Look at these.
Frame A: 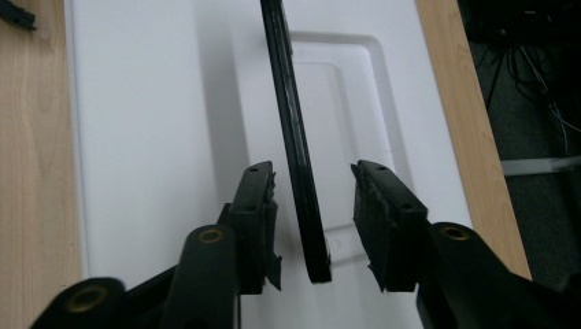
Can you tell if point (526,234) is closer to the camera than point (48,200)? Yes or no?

no

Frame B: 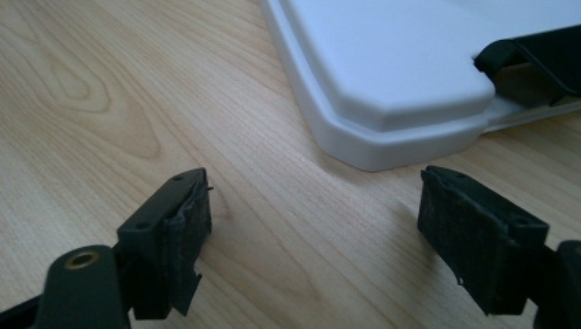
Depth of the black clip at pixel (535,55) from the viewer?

9.2 cm

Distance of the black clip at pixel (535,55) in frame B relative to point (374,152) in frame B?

5.6 cm

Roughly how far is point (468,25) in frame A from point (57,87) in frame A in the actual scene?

144.2 cm

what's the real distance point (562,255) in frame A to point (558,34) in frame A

92.8 cm

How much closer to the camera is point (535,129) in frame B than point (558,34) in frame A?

113.5 cm

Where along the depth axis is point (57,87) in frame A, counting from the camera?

23.5 cm

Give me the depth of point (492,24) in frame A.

116.5 cm

